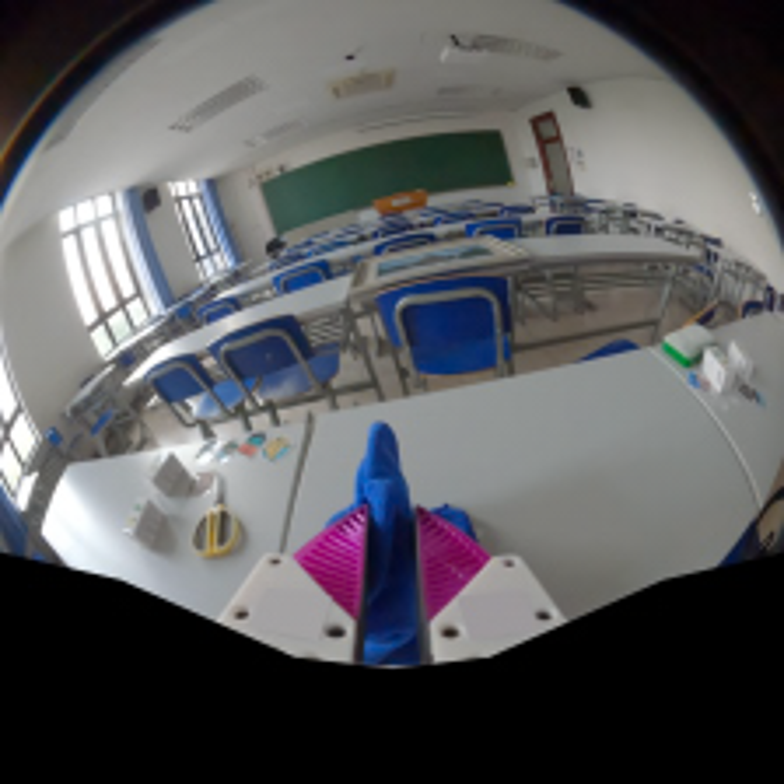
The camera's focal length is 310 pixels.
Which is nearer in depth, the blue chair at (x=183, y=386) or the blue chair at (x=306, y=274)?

Closer: the blue chair at (x=183, y=386)

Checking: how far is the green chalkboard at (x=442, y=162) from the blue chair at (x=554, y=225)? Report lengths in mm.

roughly 5145mm

